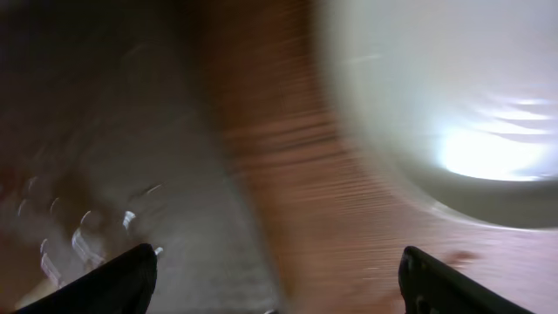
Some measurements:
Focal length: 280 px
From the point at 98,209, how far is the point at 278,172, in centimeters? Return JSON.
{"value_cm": 15.9}

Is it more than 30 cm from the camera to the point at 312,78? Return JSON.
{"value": false}

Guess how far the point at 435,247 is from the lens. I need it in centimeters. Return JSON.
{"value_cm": 17.9}

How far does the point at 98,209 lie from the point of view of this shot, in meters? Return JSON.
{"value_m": 0.230}

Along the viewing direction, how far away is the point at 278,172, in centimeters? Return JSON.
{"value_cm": 18.1}

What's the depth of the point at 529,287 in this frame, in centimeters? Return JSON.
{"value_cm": 17.7}

